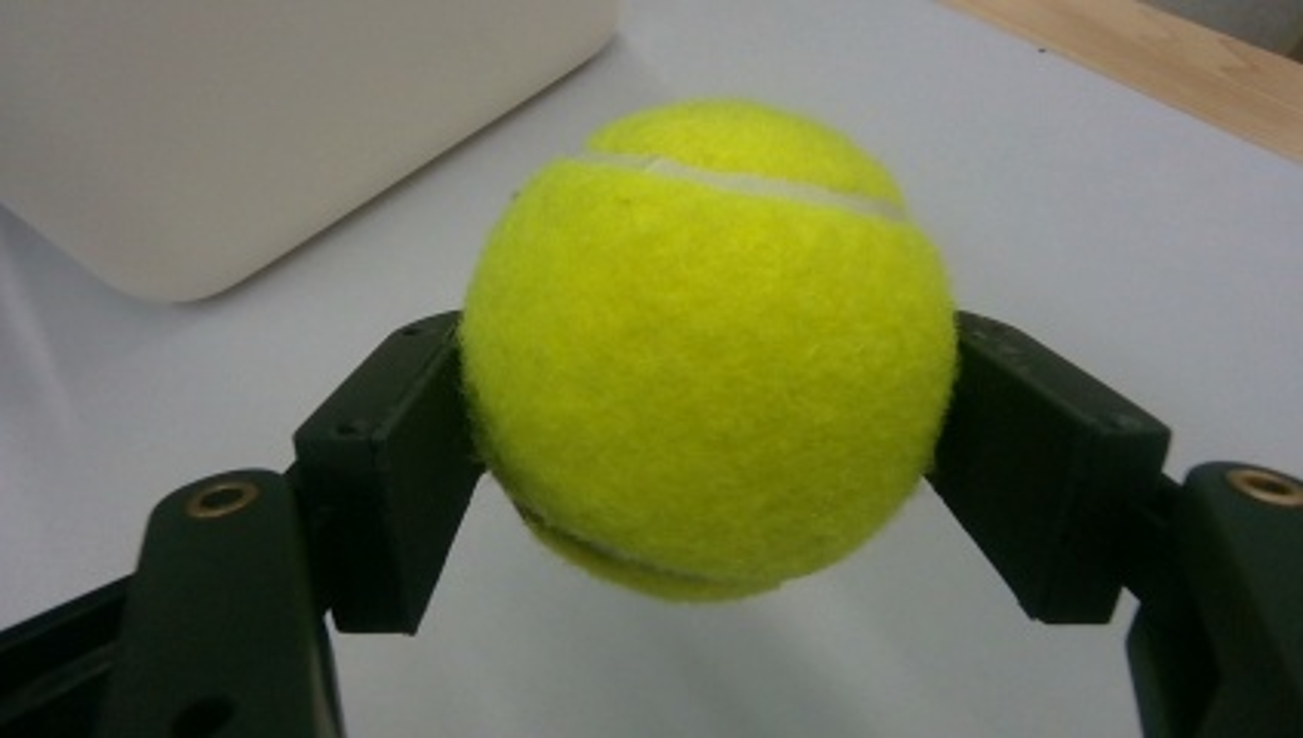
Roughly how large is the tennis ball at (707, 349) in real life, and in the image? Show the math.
Actual size: about 5.9 cm
Edges: (577, 153), (844, 555)
Size in pixels = sqrt((844 - 577)^2 + (555 - 153)^2) = 483 px
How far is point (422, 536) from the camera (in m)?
0.079
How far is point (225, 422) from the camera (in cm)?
22.6
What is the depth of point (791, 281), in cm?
7.2
